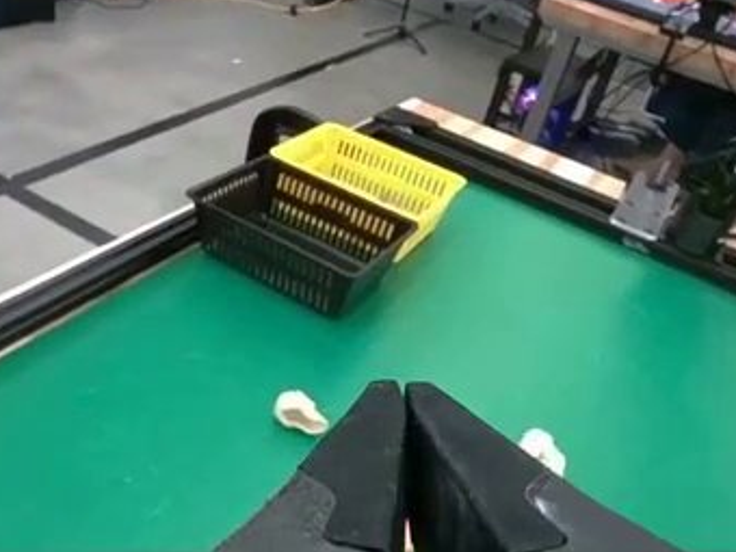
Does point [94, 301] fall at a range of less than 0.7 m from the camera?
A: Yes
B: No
A
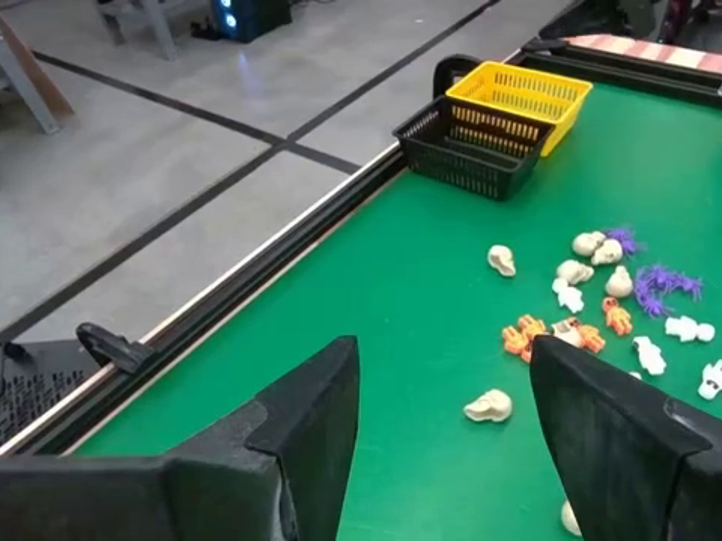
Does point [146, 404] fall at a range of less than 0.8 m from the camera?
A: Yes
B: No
A
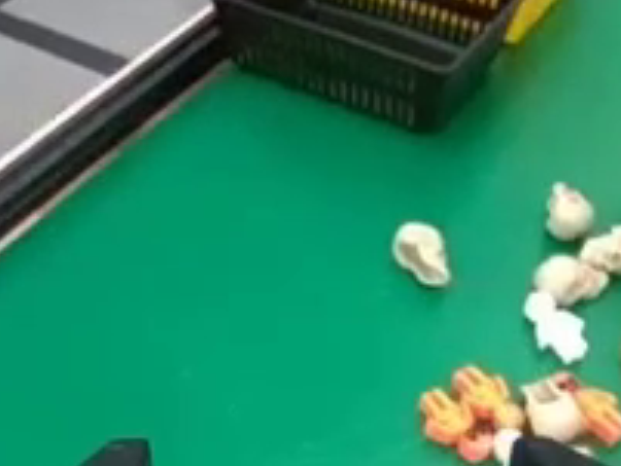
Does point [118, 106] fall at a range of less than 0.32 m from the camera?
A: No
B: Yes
A
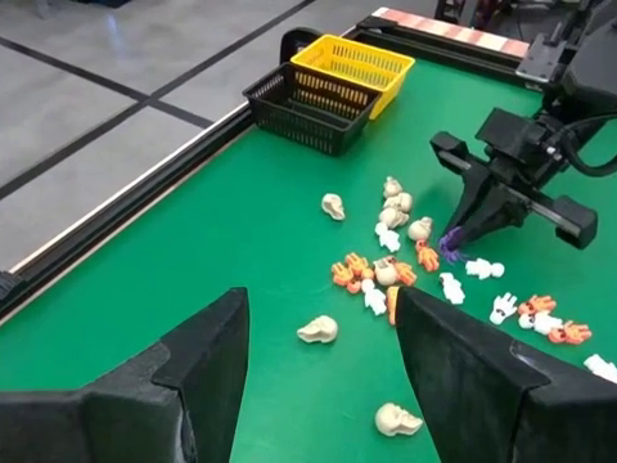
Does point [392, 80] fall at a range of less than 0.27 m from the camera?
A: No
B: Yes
A
